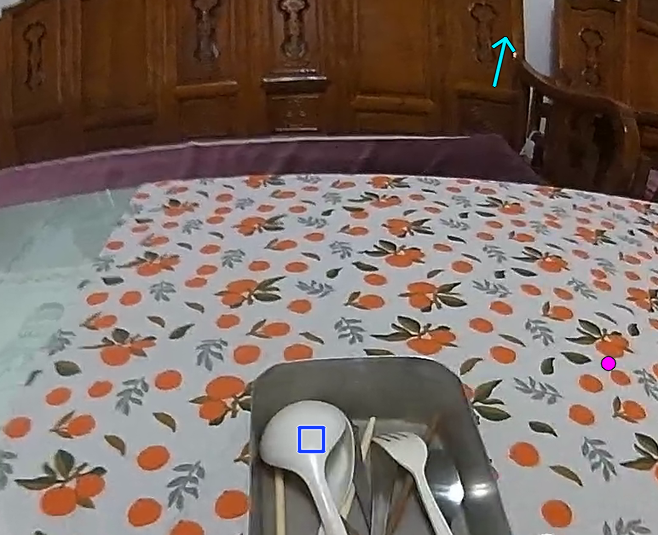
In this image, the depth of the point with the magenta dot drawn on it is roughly 15.6 inches.
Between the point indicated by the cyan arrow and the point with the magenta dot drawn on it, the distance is 44.9 inches.
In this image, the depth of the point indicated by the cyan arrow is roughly 49.7 inches.
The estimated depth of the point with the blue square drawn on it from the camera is 11.2 inches.
